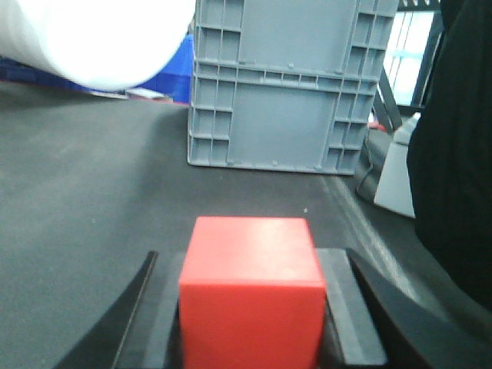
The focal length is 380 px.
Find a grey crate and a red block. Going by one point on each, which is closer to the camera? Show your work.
Grey crate: at (324, 38), depth ~ 77.9 cm
Red block: at (251, 282), depth ~ 8.4 cm
Compare the depths: 8.4 < 77.9
Closer to the camera: red block
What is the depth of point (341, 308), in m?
0.09
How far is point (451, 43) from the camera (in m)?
0.44
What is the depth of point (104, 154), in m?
0.86
